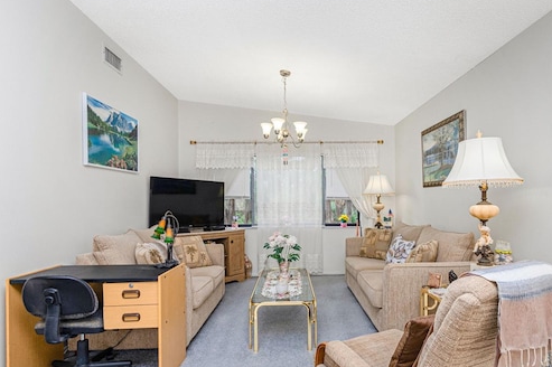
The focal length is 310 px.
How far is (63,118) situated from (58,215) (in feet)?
2.57

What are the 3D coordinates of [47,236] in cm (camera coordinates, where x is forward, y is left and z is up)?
(247, 170, -41)

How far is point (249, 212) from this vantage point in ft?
17.0

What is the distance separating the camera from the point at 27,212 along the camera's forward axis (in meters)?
2.32

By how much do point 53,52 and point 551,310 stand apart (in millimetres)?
3438

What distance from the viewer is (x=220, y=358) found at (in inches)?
93.3

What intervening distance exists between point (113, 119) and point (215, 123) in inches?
79.0

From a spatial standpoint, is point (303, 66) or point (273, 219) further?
point (273, 219)

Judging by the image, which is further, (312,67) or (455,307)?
(312,67)

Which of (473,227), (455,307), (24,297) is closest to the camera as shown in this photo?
(455,307)

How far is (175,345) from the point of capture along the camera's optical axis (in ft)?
7.28

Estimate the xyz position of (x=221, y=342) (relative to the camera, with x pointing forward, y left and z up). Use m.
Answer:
(2.64, 0.47, -1.39)

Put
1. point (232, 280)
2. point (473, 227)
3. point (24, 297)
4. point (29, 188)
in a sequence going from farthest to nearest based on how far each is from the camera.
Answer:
point (232, 280) > point (473, 227) > point (29, 188) > point (24, 297)

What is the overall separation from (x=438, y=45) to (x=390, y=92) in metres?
1.16

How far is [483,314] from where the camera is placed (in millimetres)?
840

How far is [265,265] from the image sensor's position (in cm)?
479

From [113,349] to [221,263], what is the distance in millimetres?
1540

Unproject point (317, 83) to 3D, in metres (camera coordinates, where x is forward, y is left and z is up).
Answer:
(3.82, -0.53, 1.22)

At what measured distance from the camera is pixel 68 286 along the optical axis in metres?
1.88

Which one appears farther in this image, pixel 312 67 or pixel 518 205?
pixel 312 67

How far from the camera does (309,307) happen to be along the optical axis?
2.47 meters

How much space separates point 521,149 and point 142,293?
2.93 meters

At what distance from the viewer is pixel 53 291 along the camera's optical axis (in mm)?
1865
